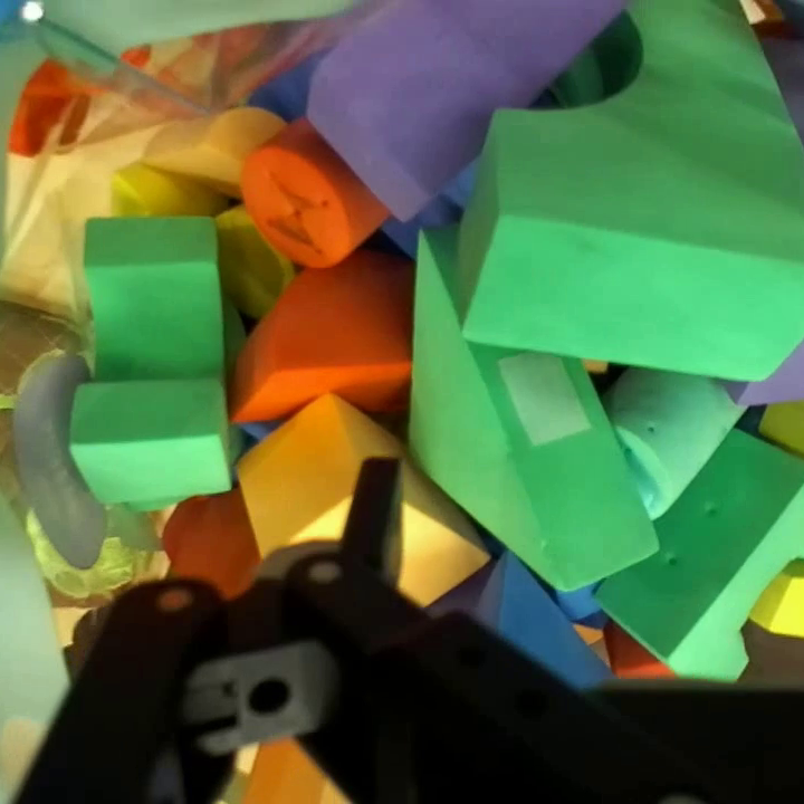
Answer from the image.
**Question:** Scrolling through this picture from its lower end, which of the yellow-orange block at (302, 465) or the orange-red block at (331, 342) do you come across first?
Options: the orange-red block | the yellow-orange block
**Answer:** the yellow-orange block

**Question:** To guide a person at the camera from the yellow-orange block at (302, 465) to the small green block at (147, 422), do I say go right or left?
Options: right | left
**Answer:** left

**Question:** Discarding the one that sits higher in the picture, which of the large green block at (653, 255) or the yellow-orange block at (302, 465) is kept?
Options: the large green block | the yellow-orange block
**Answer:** the yellow-orange block

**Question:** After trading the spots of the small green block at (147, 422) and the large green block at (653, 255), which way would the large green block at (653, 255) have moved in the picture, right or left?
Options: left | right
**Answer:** left

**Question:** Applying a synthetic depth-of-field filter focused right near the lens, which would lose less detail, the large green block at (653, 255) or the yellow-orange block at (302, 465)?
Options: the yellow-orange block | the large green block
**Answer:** the large green block

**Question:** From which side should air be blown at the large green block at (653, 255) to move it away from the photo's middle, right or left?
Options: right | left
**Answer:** left

